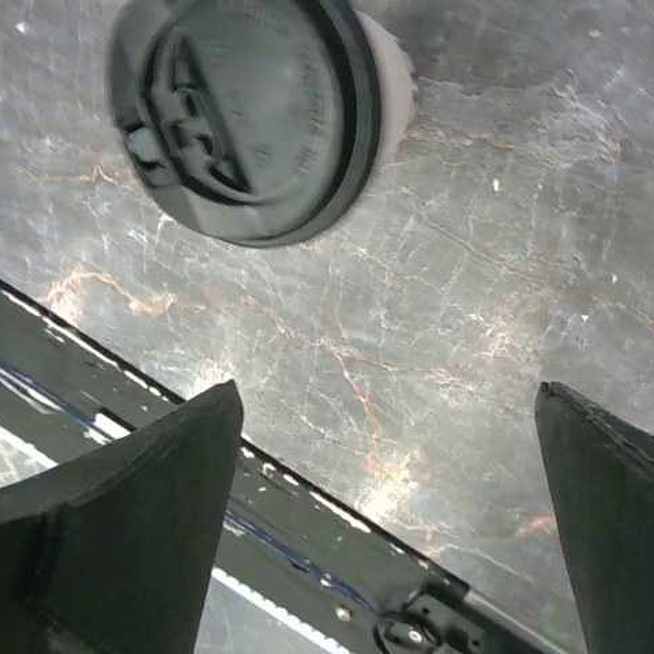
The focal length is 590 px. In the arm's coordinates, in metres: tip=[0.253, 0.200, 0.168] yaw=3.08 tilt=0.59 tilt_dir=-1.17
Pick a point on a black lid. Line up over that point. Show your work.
Black lid: pixel (241, 75)
Where the gripper would land: (481, 249)
Gap right in the image ≈ -0.055 m
Gap up in the image ≈ 0.077 m
Image right, in the arm's axes = (cos(yaw), sin(yaw)) = (cos(3.08), sin(3.08)) = (-0.998, 0.062)
Image up, in the arm's axes = (-sin(yaw), cos(yaw)) = (-0.062, -0.998)
Move = gap right × image right + gap up × image up = -0.055 × (-0.998, 0.062) + 0.077 × (-0.062, -0.998) = (0.050, -0.080) m
Goal = tip + move = (0.253, 0.200) + (0.050, -0.080) = (0.303, 0.120) m
Distance to move = √(0.050² + (-0.080)²) = 0.094 m
Lined up already (within 0.02 m)? 0.094 ≥ 0.02, so no
